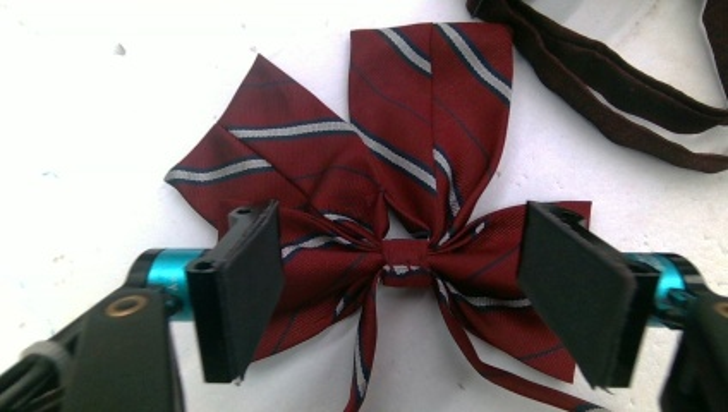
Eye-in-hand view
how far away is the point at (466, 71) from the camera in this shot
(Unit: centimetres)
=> Looks like 13.7 centimetres.
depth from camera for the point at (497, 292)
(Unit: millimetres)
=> The point at (497, 292) sits about 117 millimetres away.
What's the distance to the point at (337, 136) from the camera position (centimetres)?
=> About 13.5 centimetres.
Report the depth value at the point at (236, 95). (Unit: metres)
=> It's 0.140 metres away.
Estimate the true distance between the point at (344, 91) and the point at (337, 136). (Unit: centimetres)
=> 2.2 centimetres
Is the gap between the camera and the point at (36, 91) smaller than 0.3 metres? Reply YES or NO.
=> YES
